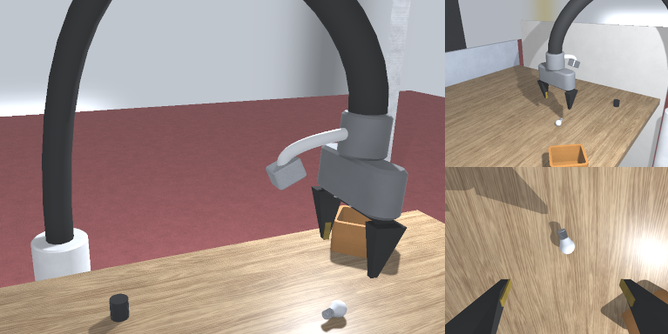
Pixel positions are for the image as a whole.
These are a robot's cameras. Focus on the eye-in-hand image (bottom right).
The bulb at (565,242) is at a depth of 19.3 cm.
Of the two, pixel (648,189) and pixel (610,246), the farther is pixel (610,246).
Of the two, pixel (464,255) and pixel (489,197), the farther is pixel (464,255).
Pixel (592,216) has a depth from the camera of 19.5 cm.
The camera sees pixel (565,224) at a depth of 20.2 cm.
